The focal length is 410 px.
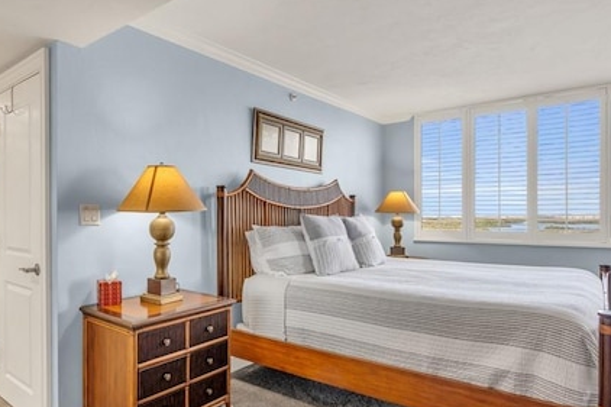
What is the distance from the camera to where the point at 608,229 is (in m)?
4.27

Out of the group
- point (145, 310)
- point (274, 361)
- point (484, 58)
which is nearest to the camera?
point (145, 310)

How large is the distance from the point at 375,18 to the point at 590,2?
3.95 ft

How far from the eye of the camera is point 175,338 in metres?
2.05

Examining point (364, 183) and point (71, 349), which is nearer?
point (71, 349)

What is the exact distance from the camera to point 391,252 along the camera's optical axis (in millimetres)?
4907

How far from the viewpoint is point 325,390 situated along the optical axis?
2834 millimetres

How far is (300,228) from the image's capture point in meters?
3.43

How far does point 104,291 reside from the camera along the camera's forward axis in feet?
6.96

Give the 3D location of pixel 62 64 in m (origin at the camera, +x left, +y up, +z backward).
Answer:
(1.33, 0.76, -2.14)

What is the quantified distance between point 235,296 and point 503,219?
3207 mm

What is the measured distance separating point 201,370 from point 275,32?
2183 millimetres

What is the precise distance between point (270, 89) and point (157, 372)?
8.17 ft

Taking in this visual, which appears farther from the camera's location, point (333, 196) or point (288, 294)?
point (333, 196)

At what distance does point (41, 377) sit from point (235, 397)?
1.18 m

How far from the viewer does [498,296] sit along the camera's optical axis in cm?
234

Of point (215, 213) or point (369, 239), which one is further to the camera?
point (369, 239)

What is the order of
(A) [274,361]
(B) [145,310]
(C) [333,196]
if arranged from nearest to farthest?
(B) [145,310] → (A) [274,361] → (C) [333,196]

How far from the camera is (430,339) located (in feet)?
7.30

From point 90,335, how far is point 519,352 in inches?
84.8

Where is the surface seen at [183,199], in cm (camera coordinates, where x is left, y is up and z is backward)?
(67, 2, -218)

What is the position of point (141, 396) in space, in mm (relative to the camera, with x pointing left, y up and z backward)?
(789, -923, -1860)

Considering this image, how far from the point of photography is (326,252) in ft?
10.4
